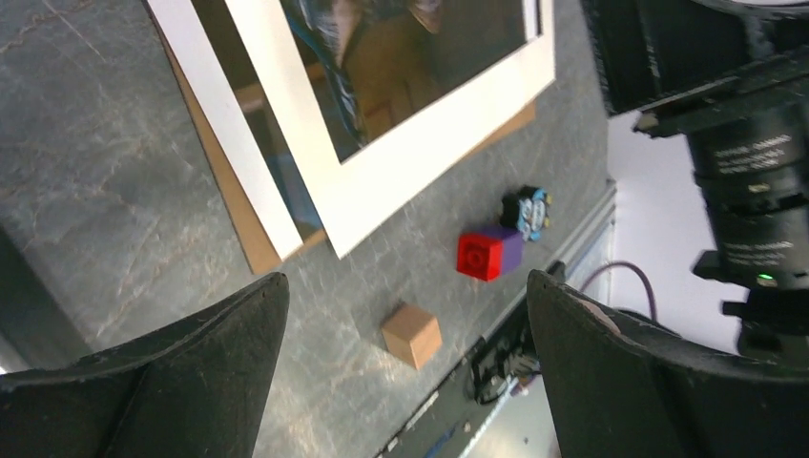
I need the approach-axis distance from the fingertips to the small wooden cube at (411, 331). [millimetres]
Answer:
49 mm
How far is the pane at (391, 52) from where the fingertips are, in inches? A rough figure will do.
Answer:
6 in
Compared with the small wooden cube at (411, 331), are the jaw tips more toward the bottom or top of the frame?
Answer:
top
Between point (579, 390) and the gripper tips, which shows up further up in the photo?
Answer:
the gripper tips
